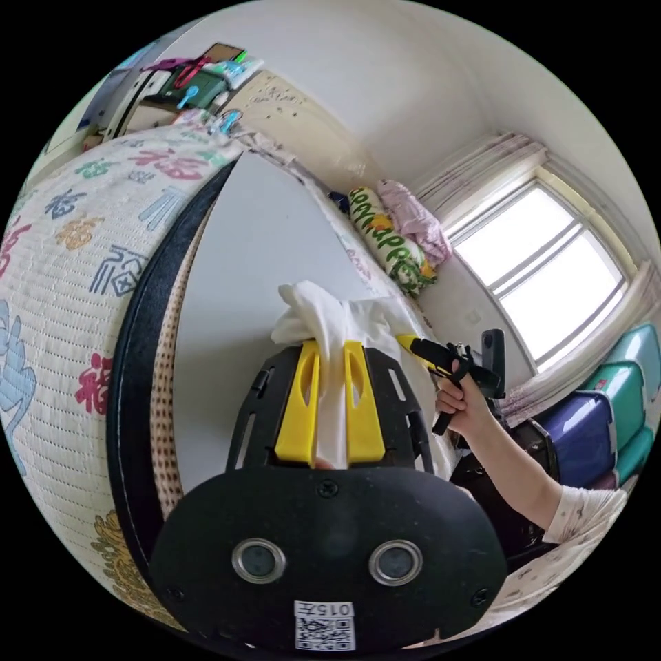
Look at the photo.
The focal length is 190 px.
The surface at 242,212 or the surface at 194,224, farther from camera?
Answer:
surface at 242,212
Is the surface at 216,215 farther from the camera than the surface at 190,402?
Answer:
yes
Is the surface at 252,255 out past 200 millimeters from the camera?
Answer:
yes
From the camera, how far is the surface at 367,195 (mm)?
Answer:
2015
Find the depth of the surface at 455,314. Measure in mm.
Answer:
1961
